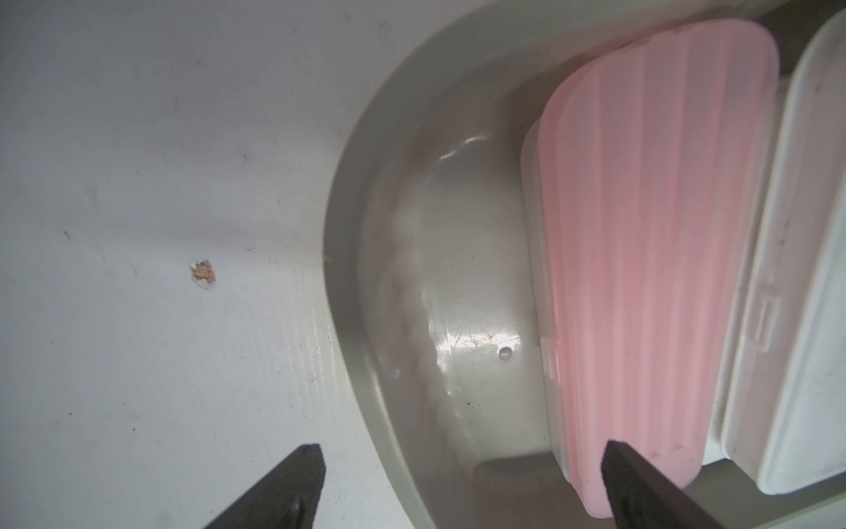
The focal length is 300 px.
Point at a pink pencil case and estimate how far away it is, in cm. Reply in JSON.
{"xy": [641, 162], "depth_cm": 10.6}
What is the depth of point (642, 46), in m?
0.09
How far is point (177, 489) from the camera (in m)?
0.17
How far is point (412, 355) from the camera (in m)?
0.15
